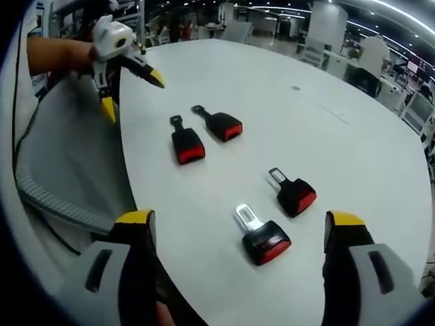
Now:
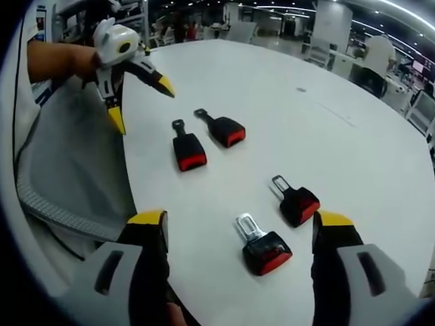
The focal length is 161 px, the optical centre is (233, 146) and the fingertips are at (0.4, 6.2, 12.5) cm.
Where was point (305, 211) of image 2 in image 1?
[302, 201]
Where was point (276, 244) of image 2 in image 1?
[275, 233]
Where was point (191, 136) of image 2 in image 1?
[189, 131]
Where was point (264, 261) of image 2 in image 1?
[263, 250]
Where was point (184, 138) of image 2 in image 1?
[183, 133]
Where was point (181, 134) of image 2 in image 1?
[180, 129]
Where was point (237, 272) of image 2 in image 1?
[237, 262]
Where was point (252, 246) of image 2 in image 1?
[251, 236]
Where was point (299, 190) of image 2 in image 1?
[295, 181]
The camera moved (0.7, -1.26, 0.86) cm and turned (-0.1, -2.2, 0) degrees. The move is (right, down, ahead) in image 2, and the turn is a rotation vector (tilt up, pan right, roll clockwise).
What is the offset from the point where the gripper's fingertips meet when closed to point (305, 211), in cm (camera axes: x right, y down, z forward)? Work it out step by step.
Same point in image 1: (302, 201)
Lens distortion: too large to triangulate
Depth by eye ≈ 20.4 cm
Right of the camera ≈ 10.4 cm
Down from the camera ≈ 9.5 cm
Offset = (right, down, depth) - fingertips = (10.4, 9.5, 20.4) - (0.4, 6.2, 12.5) = (10.0, 3.3, 7.9) cm
Between the fingers? no
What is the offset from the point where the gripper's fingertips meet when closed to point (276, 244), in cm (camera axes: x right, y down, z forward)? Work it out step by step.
Same point in image 1: (275, 233)
Lens distortion: too large to triangulate
Depth by eye ≈ 17.1 cm
Right of the camera ≈ 5.4 cm
Down from the camera ≈ 12.4 cm
Offset = (right, down, depth) - fingertips = (5.4, 12.4, 17.1) - (0.4, 6.2, 12.5) = (5.0, 6.2, 4.6) cm
Between the fingers? no
